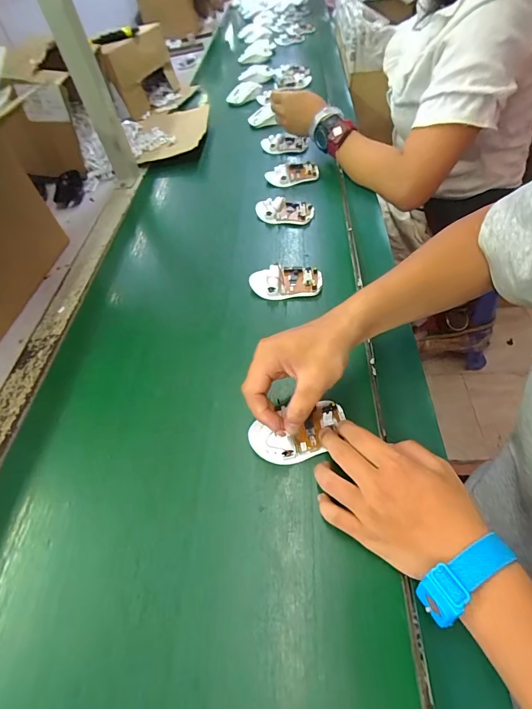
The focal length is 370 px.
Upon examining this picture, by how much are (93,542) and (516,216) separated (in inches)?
19.16

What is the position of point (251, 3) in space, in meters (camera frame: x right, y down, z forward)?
(-0.063, -1.555, 1.614)

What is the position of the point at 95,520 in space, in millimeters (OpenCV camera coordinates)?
(-161, 157, 354)

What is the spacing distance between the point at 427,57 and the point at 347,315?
0.511 m

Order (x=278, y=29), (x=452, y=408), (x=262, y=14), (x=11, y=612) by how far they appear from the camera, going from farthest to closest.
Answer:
(x=262, y=14) → (x=278, y=29) → (x=452, y=408) → (x=11, y=612)

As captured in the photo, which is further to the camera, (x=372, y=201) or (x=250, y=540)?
(x=372, y=201)

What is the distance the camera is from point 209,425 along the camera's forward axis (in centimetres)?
42.2

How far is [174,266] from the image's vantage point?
640 mm

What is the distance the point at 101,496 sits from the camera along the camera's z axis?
0.373 m

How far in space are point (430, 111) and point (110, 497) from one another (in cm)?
66.2

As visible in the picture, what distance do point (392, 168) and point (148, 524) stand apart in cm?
59.6

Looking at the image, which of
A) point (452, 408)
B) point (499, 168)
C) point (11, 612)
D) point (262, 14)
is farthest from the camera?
point (262, 14)

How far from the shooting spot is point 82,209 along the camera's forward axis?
72.6cm

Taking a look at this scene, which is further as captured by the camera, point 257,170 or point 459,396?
point 459,396

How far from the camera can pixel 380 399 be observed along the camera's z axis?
395 mm

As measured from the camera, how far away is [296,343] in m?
0.321

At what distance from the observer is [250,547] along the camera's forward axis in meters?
0.330

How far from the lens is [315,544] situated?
319 millimetres

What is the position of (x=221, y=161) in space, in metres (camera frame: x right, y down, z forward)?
(-0.093, -0.407, 0.773)

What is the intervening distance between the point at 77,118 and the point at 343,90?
0.685 metres

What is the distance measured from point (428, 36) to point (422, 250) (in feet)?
1.576

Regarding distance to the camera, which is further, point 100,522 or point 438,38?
point 438,38

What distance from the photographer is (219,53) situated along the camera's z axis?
1310 mm
